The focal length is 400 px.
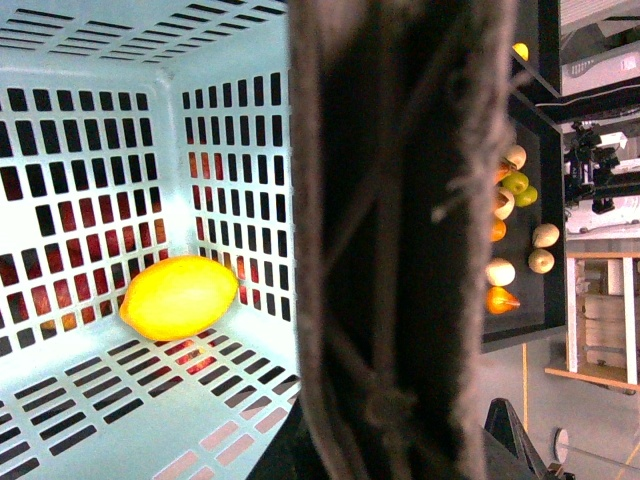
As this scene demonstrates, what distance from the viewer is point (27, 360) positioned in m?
0.273

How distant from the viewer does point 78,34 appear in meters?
0.212

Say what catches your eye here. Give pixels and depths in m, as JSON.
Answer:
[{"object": "basket", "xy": [231, 59], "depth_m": 0.262}]

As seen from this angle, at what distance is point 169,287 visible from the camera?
296mm

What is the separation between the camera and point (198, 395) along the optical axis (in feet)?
0.865

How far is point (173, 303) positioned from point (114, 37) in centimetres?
17.6

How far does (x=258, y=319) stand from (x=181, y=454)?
119 millimetres

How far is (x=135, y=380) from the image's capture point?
0.904ft

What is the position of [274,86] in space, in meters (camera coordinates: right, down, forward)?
(-0.029, -0.101, 0.253)

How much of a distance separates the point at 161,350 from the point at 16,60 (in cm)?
21.3

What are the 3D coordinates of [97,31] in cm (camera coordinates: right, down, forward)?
(-11.9, -11.5, 21.1)

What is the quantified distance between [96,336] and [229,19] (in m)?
0.245

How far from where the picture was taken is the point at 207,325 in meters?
0.317

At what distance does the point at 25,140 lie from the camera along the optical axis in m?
0.249

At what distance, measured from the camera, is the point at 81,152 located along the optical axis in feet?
0.883
